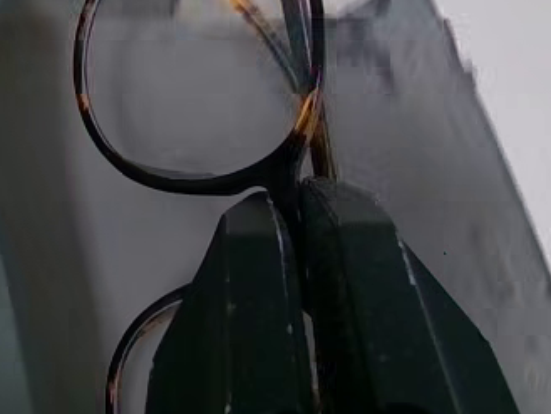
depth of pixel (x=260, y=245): 7.6cm.
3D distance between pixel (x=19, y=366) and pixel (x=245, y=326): 5.6cm.
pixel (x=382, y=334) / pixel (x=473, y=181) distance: 11.3cm.
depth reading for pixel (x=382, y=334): 6.5cm.
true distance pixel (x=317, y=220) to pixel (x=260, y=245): 0.9cm.
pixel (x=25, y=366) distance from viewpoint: 10.4cm.
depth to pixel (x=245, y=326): 6.5cm.
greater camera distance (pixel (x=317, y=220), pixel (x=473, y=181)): Pixel (x=473, y=181).
